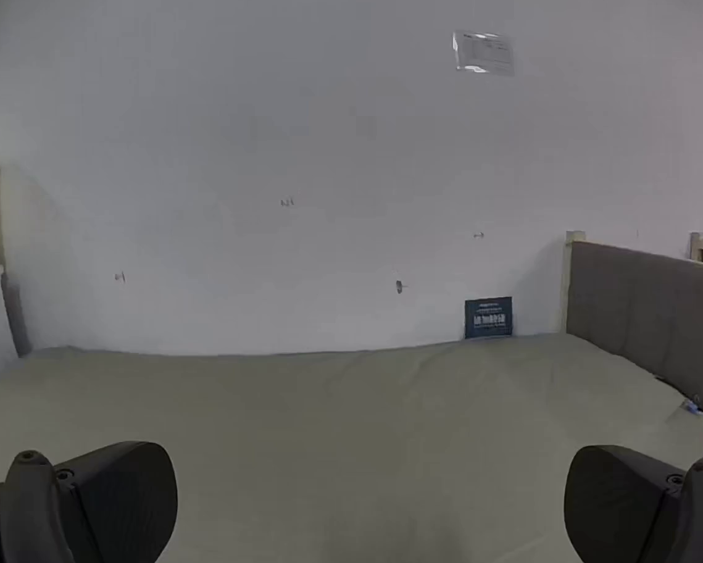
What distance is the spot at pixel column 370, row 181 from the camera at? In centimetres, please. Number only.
104.9
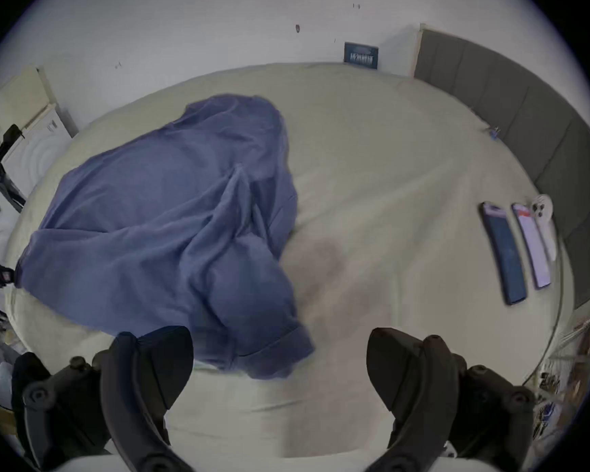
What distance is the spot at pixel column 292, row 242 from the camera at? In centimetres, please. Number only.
16.8
